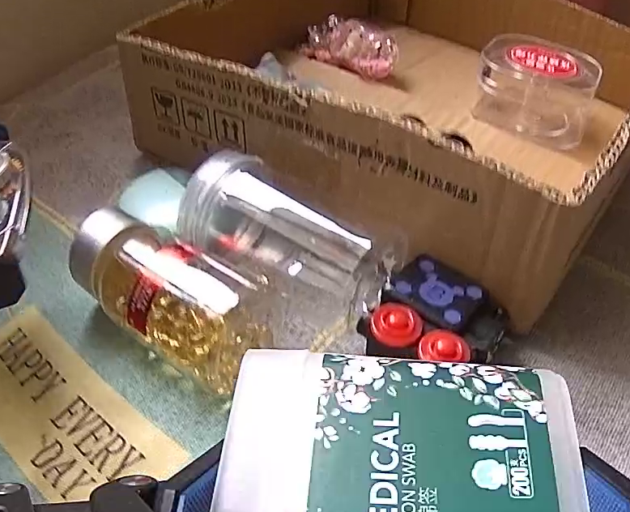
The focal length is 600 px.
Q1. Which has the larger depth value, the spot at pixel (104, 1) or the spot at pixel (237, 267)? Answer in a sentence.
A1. Depth comparison of the spot at pixel (104, 1) and the spot at pixel (237, 267): the farther is the spot at pixel (104, 1).

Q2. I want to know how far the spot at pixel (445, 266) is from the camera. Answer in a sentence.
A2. Along the camera's viewing axis, the spot at pixel (445, 266) is 24.2 centimetres out.

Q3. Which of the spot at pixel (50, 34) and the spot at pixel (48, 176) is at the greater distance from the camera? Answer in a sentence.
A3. Of the spot at pixel (50, 34) and the spot at pixel (48, 176), the one sitting further away is the spot at pixel (50, 34).

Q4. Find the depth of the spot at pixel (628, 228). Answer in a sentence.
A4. Seen from the camera, the spot at pixel (628, 228) lies at a depth of 30.1 centimetres.

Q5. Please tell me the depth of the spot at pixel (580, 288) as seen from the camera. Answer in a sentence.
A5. The distance between the lens and the spot at pixel (580, 288) is 26.7 centimetres.

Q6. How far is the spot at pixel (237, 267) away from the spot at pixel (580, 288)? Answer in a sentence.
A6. The distance separating the spot at pixel (237, 267) and the spot at pixel (580, 288) is roughly 15.9 centimetres.

